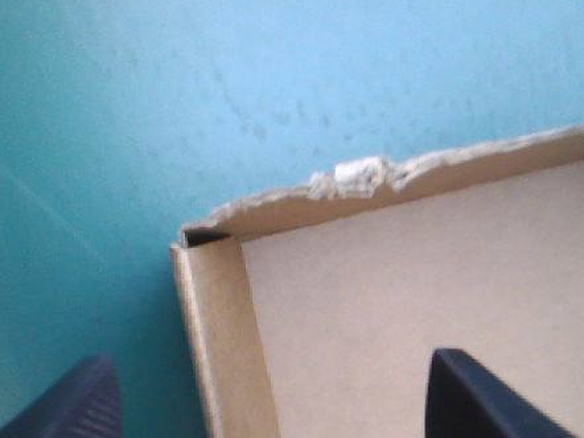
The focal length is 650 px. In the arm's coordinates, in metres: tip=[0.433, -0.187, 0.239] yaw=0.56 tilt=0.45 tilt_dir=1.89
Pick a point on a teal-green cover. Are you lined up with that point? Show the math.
Teal-green cover: at (12, 143)
Going straight down, the gripper lands at: (233, 332)
Error right in the image ≈ -0.084 m
Error up in the image ≈ 0.077 m
Image right, in the arm's axes = (cos(yaw), sin(yaw)) = (cos(0.56), sin(0.56)) = (0.847, 0.531)
Image up, in the arm's axes = (-sin(yaw), cos(yaw)) = (-0.531, 0.847)
Move = error right × image right + error up × image up = -0.084 × (0.847, 0.531) + 0.077 × (-0.531, 0.847) = (-0.112, 0.021) m
Goal = tip + move = (0.433, -0.187) + (-0.112, 0.021) = (0.321, -0.166) m
Distance to move = √((-0.112)² + 0.021²) = 0.114 m
Lined up (within 0.02 m)? 0.114 ≥ 0.02, so no
